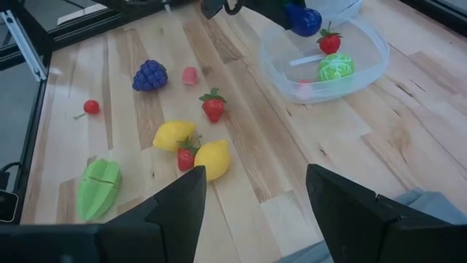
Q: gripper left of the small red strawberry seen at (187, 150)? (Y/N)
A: N.
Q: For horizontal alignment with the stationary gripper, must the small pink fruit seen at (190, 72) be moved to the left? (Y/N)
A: N.
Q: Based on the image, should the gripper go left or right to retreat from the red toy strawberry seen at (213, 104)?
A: Right.
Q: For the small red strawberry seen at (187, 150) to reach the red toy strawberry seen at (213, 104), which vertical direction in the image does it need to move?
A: Up.
